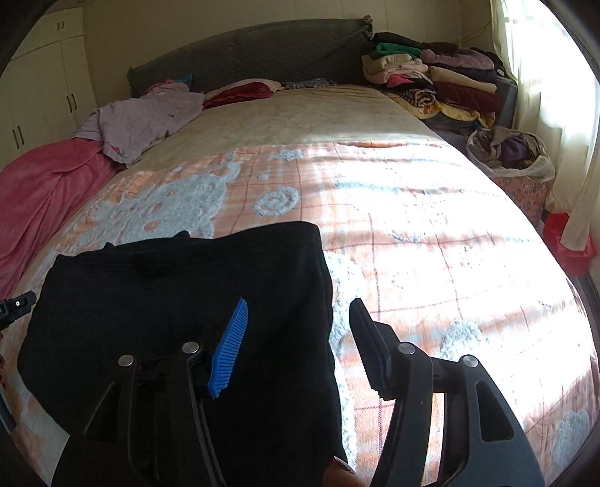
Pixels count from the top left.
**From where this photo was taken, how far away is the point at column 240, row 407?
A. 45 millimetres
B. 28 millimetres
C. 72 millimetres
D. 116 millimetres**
D

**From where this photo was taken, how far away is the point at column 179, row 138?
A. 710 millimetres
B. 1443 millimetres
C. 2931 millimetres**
A

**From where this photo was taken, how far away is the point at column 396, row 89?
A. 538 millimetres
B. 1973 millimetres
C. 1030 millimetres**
C

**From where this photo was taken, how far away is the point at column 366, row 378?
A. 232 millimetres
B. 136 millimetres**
B

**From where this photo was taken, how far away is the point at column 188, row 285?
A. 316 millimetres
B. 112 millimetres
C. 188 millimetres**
C

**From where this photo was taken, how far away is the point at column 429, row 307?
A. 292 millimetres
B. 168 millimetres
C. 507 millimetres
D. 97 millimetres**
B

